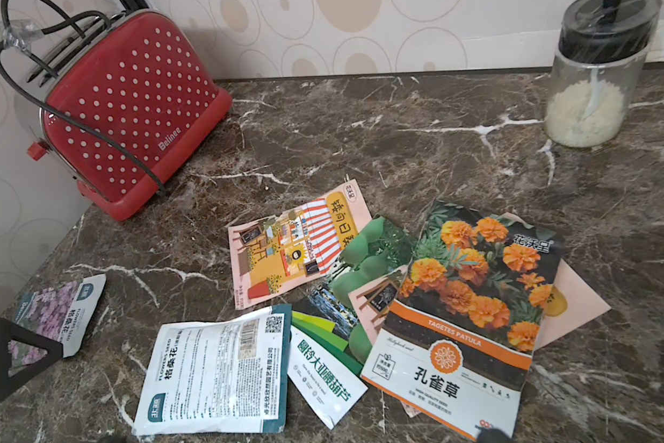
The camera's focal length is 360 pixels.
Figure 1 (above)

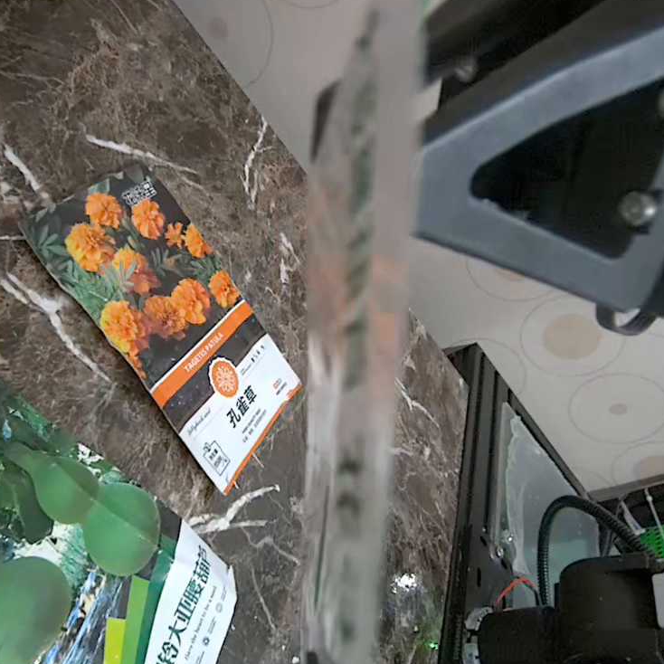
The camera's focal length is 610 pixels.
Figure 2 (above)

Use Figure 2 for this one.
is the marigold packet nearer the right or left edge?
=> left
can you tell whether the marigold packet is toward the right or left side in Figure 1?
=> right
